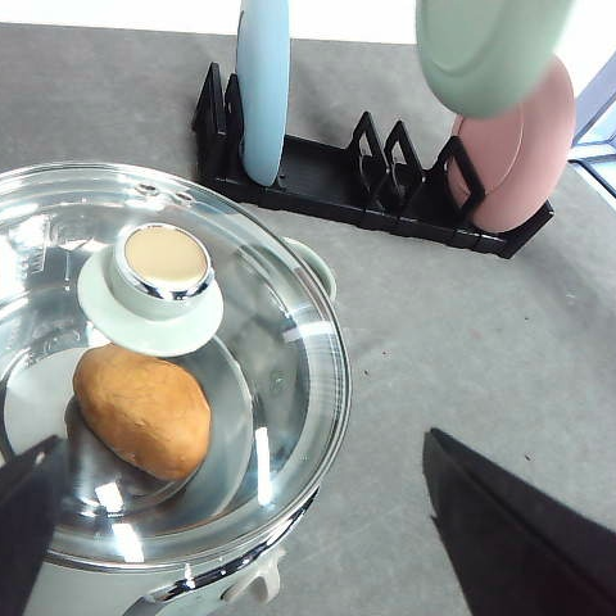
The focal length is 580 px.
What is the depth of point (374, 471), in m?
0.476
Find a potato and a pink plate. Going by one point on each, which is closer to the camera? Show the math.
Potato: at (144, 411), depth ≈ 32.5 cm
Pink plate: at (526, 146), depth ≈ 59.7 cm
Comparison: 32.5 < 59.7
Closer to the camera: potato
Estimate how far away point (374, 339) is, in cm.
57.0
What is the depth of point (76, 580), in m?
0.239
